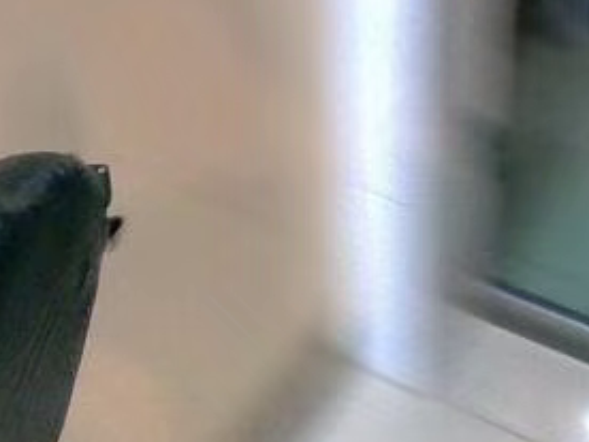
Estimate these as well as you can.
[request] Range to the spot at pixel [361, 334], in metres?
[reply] Roughly 0.894 m from the viewpoint.
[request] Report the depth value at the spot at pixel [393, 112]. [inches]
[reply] The depth is 29.7 in.
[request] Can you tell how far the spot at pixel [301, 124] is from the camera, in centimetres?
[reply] The camera is 74.1 cm from the spot at pixel [301, 124].
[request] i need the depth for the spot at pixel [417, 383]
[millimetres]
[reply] Around 903 mm.
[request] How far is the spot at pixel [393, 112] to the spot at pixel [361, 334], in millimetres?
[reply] 250 mm
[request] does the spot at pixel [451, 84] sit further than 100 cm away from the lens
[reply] no
